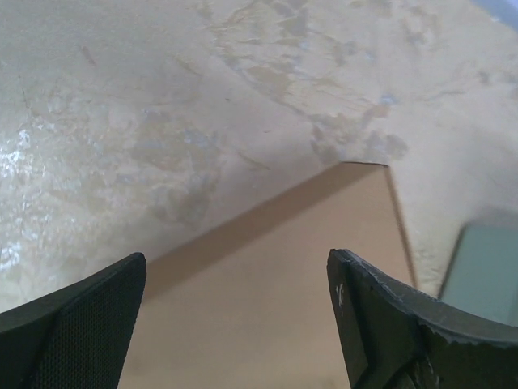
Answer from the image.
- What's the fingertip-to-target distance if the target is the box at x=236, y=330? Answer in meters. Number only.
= 0.120
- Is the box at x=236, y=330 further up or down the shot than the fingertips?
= down
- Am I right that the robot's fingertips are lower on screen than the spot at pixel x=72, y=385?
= no
